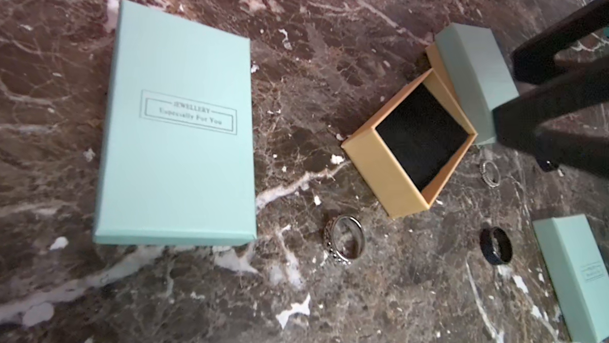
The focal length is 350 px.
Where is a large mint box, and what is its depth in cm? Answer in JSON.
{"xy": [176, 125], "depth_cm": 12.0}
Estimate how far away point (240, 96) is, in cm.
13.7
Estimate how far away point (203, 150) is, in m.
0.122
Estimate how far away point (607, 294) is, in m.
0.255
